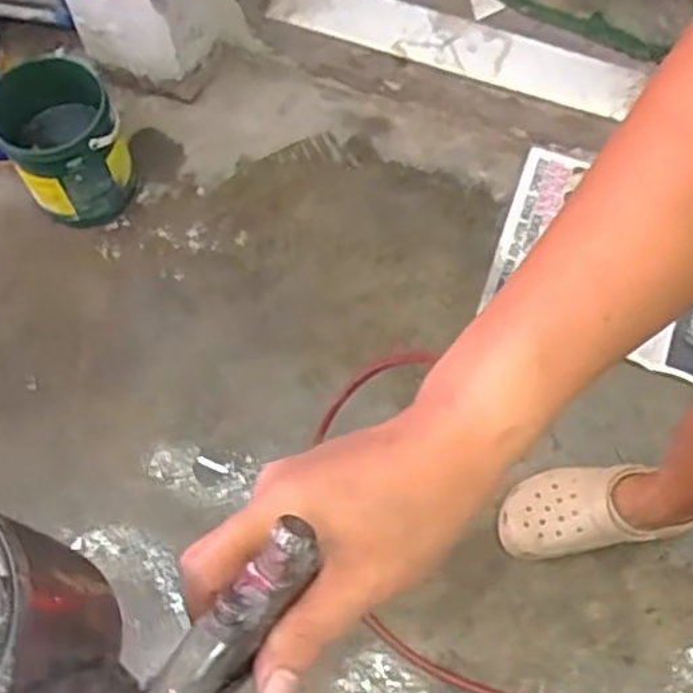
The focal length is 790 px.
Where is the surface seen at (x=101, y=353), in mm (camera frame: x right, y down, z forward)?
(-375, 11, 1200)

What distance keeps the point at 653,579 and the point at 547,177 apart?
641 millimetres

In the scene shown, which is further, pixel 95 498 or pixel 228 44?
pixel 228 44

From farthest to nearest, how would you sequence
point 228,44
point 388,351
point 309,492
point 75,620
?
1. point 228,44
2. point 388,351
3. point 309,492
4. point 75,620

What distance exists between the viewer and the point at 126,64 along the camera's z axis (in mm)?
1339

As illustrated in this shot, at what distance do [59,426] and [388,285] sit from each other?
53.5cm

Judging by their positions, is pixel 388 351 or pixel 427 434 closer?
pixel 427 434

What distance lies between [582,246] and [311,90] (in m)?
1.134

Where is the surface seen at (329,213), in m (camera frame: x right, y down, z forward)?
(-0.028, -0.214, 1.299)

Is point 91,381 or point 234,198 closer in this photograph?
point 91,381

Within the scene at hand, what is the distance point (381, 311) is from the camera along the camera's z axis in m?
1.229

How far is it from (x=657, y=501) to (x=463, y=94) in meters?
0.690

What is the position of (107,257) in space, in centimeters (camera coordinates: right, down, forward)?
(-38.6, -14.3, 127.9)

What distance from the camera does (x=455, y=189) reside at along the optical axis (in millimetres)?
1322

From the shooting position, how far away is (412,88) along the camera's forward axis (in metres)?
1.311

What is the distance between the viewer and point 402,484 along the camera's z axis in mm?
311

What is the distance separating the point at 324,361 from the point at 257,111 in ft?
1.565

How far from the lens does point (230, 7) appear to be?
1345 millimetres

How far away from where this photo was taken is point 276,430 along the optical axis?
1.183 meters

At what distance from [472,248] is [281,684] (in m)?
1.039

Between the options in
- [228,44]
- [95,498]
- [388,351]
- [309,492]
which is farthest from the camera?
[228,44]

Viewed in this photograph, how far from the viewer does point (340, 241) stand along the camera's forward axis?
1265 mm

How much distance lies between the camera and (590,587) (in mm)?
1095
